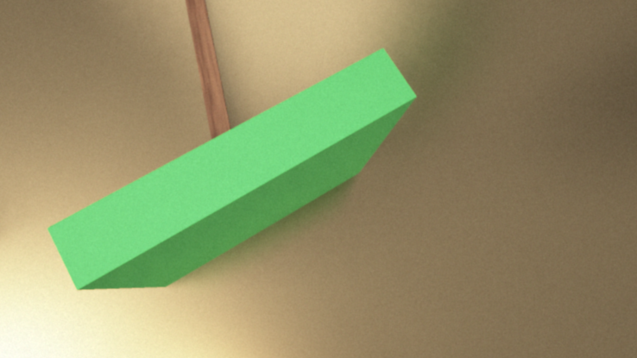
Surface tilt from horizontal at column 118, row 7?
0 deg

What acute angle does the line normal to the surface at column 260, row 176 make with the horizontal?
90 deg

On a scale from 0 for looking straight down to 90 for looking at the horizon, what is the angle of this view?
13 deg

